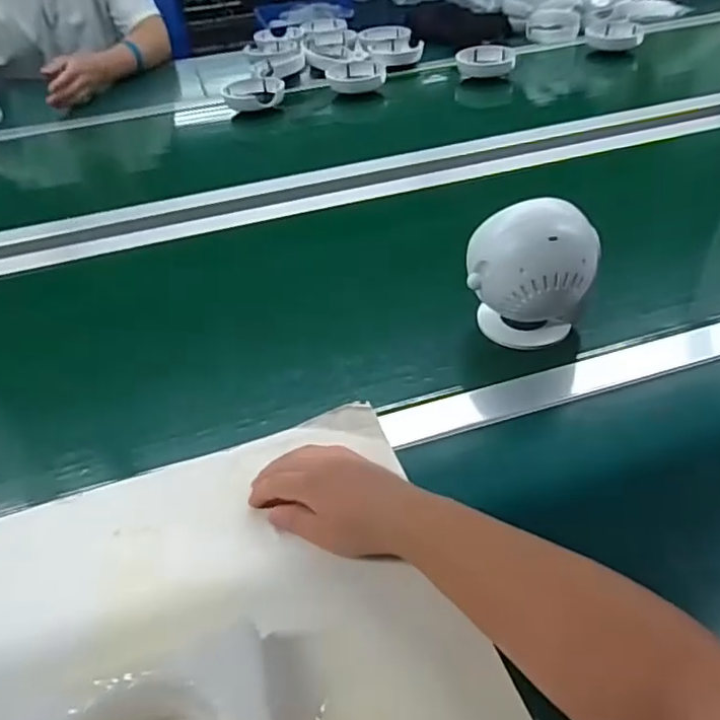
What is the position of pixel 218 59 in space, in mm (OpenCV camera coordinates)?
(-324, -689, 1371)

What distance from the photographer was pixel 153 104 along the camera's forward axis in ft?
4.795

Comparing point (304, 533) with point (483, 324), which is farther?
point (483, 324)

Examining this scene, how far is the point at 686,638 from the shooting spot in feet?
0.960

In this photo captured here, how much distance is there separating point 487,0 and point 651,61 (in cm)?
68.3

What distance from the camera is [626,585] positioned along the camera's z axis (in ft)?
1.044

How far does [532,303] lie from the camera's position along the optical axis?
0.529 m

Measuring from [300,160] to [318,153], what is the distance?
41 millimetres

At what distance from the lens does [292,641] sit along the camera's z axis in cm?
37.5

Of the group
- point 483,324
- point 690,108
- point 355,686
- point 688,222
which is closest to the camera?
point 355,686

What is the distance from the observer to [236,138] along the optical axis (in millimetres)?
1174

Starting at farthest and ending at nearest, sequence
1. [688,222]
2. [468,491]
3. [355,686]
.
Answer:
[688,222] → [468,491] → [355,686]

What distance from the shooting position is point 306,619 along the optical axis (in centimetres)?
38.2

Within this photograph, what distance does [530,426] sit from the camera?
20.23 inches

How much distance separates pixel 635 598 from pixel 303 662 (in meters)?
0.200

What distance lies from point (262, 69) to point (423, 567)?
1.184m

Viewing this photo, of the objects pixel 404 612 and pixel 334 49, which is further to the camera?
pixel 334 49

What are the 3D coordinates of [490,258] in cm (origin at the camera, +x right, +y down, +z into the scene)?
(11.8, -9.2, 53.0)

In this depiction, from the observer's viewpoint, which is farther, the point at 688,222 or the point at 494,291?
the point at 688,222

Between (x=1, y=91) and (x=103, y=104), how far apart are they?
0.897ft

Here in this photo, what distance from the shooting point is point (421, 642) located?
359 millimetres

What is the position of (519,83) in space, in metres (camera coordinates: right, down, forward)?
(0.378, -0.652, 1.394)

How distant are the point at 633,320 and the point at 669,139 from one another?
0.374m
